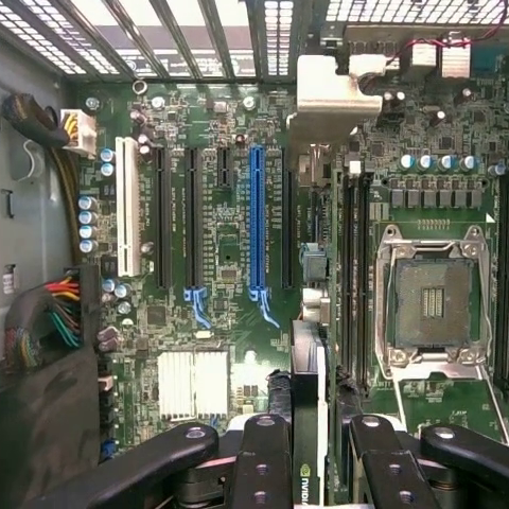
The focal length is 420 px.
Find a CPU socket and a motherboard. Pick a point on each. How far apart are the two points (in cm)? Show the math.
CPU socket: at (432, 283), depth ≈ 27.5 cm
Motherboard: at (215, 238), depth ≈ 27.2 cm
Difference in the image plane ≈ 14.5 cm
Depth difference = 27.5 − 27.2 = 0.3 cm
Distance = √(difference in the image plane² + depth difference²) = √(14.5² + 0.3²) = 14.5 cm
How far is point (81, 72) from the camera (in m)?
0.249
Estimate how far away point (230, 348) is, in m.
0.276
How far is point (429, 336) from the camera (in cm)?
27.7
